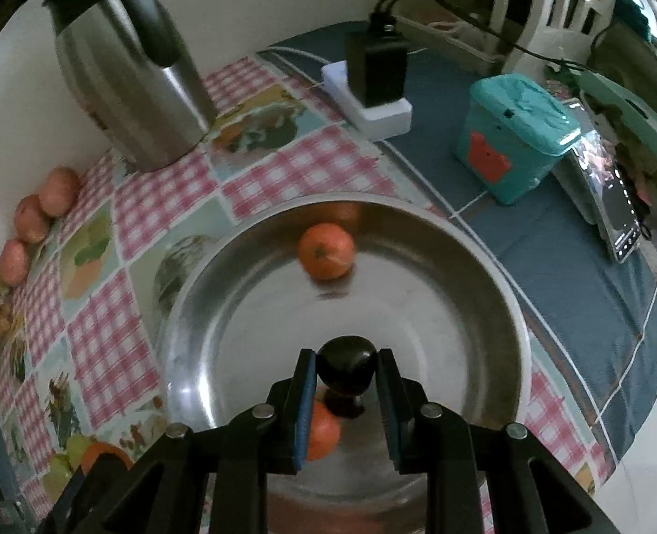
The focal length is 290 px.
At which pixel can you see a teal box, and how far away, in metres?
(512, 137), 0.151 metres

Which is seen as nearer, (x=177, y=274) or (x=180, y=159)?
(x=177, y=274)

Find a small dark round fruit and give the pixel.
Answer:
(348, 367)

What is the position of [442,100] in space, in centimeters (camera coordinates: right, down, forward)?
(12.5, -19.1, 26.4)

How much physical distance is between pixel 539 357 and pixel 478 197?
0.457 feet

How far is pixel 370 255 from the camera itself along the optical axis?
201mm

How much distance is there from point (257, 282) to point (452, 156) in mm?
202

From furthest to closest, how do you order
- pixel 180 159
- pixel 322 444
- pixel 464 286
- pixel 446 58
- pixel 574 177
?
pixel 446 58, pixel 180 159, pixel 574 177, pixel 464 286, pixel 322 444

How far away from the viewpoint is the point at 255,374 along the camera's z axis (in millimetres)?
184

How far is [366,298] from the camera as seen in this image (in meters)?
0.195

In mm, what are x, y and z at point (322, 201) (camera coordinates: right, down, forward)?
(-4, -44, 189)

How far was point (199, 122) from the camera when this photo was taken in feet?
0.878

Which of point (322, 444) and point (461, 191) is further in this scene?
point (461, 191)

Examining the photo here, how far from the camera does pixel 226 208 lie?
23.6 cm

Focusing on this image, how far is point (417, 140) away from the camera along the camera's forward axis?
0.242 m

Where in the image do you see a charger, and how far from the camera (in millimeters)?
(377, 72), 187 millimeters

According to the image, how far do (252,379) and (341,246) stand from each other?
109 mm

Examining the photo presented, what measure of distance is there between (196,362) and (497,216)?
0.261m

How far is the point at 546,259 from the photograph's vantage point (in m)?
0.188

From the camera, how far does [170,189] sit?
0.841 feet
